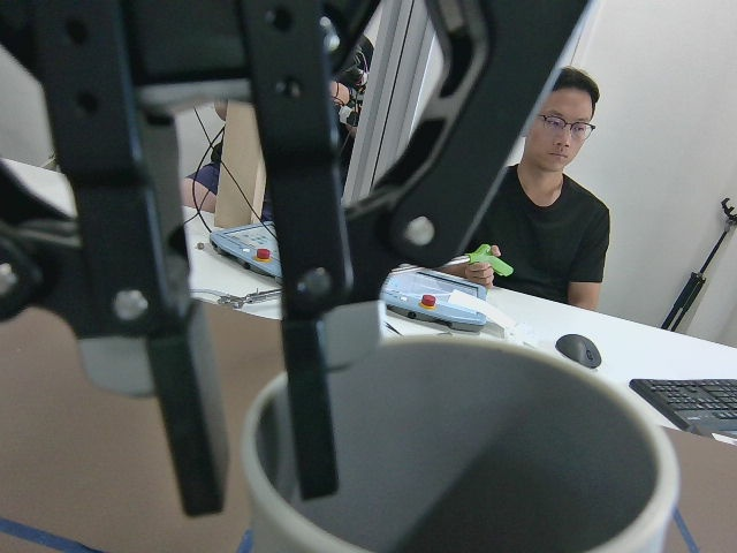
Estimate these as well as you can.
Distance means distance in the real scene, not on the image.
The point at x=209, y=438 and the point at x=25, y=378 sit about 20.9in from each other.
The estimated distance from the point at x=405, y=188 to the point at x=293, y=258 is 0.9in.
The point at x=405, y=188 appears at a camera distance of 3.6in.
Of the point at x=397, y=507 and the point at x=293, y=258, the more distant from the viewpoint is the point at x=397, y=507.
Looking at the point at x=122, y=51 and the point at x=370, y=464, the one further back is the point at x=370, y=464.
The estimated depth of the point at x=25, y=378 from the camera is 20.5in.
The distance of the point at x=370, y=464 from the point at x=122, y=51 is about 4.9in.
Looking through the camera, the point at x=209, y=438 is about 3.8in away.
